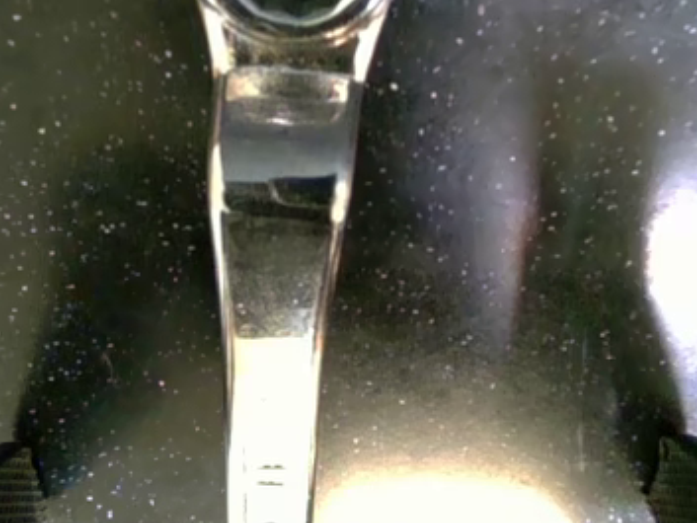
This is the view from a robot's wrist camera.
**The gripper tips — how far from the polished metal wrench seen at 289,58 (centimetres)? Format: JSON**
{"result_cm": 6.3}

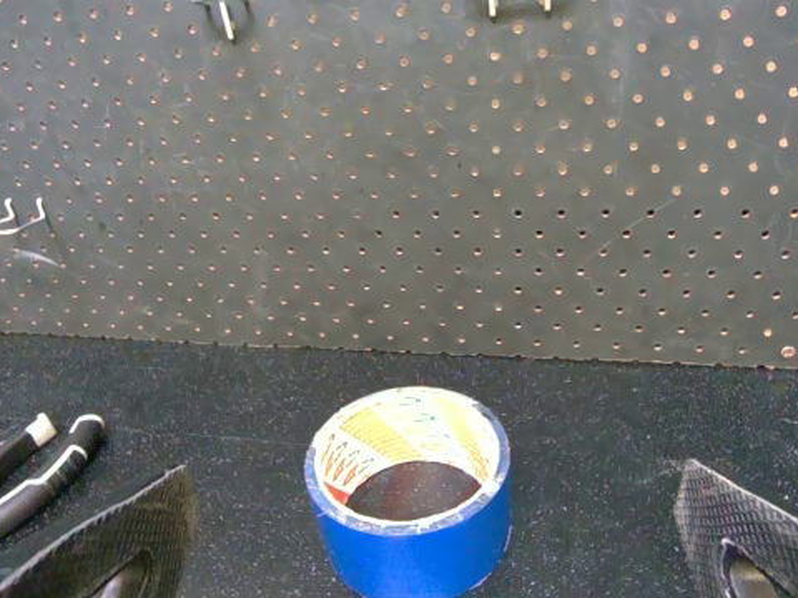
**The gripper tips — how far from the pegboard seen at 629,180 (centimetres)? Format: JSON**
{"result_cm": 25.9}

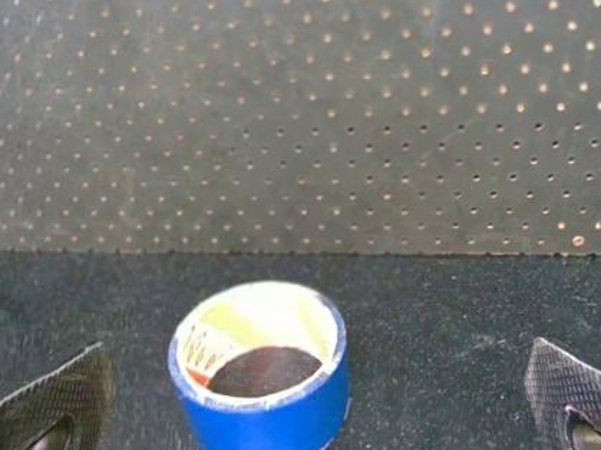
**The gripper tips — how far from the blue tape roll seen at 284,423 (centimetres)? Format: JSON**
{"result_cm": 13.3}

